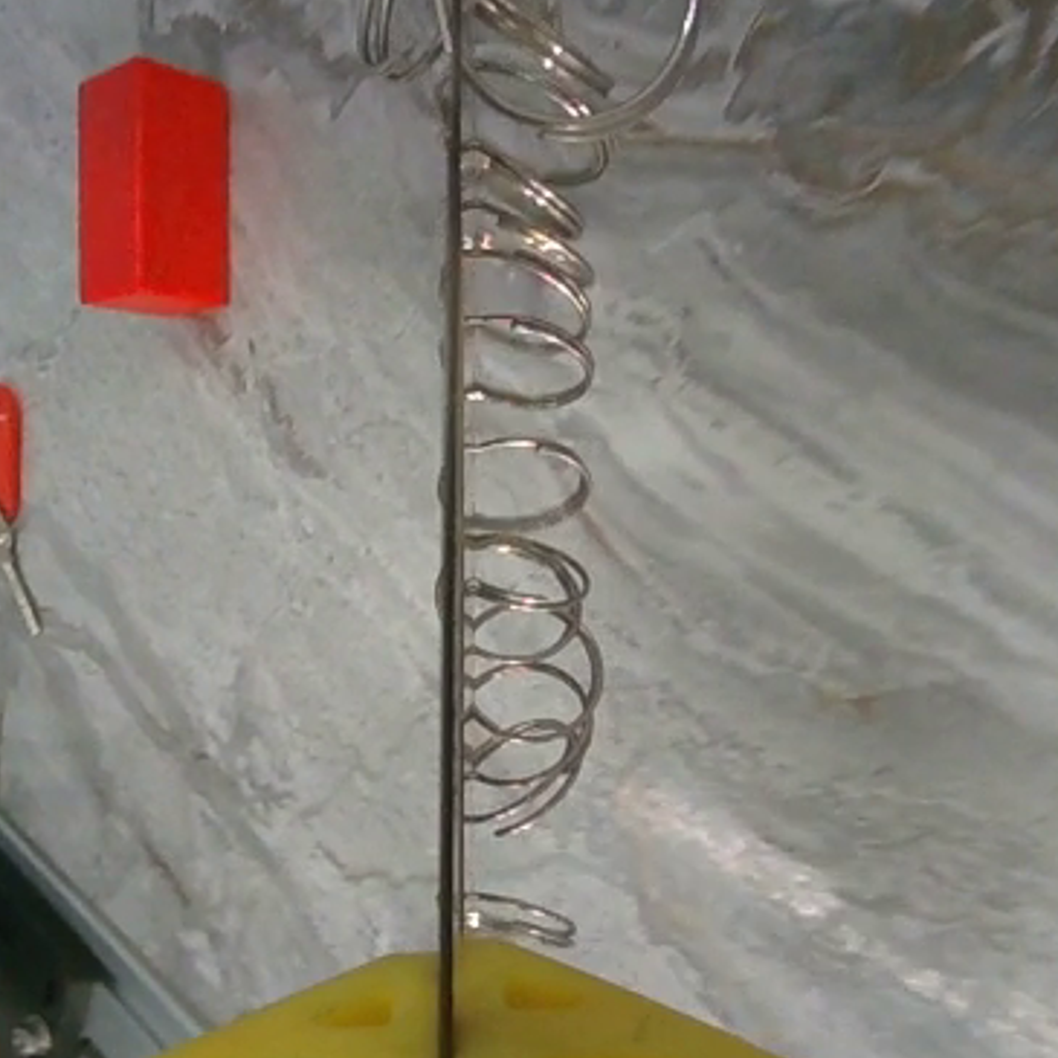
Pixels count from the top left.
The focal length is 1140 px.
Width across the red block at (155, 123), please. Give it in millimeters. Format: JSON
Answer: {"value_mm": 39}
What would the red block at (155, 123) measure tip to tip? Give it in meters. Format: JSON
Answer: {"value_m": 0.06}
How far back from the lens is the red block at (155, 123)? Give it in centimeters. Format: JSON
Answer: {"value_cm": 29}
